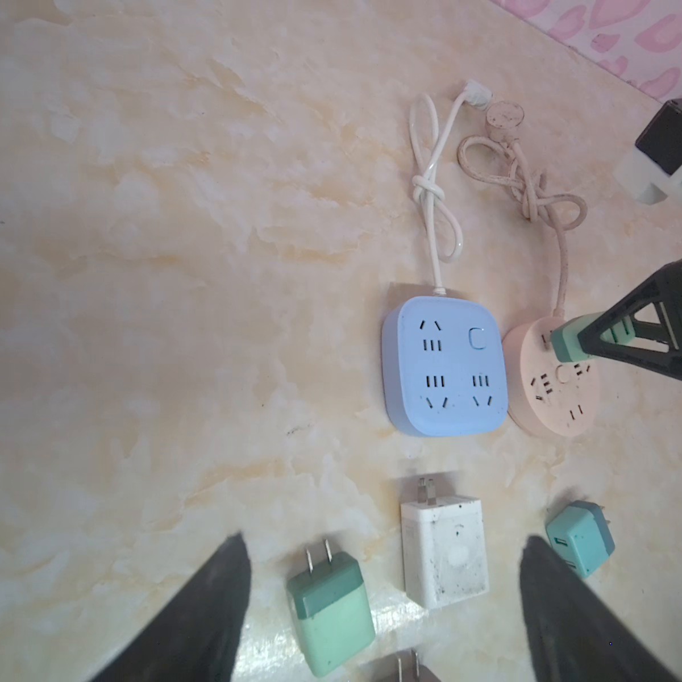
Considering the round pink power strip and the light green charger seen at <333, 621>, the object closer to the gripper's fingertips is the light green charger.
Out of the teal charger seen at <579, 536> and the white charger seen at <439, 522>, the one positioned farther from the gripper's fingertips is the teal charger.
